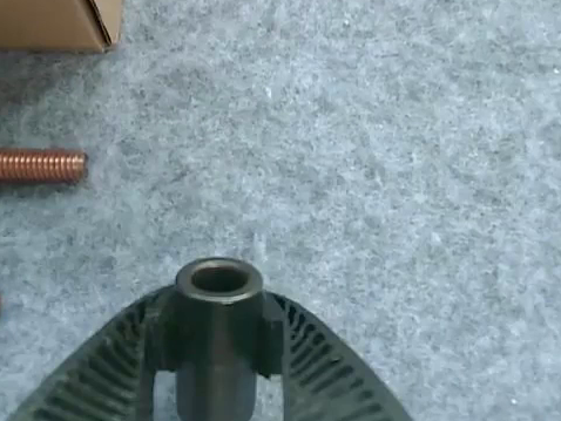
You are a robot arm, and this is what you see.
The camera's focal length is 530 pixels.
I want to know how far the sleeve at (x=215, y=367) is from the camera. Tell me briefly. -> 107 millimetres, roughly.
What's the depth to point (x=538, y=162)? Tell me briefly. -> 150 millimetres or so.
Can you tell how far point (x=441, y=398) is from the camera? Tell me briefly. -> About 134 millimetres from the camera.
Find out if point (x=434, y=198) is farther than 350 millimetres from the camera -> No.
Give the depth of point (x=184, y=392) relative to the camera. Tell me briefly. -> Maybe 112 millimetres.
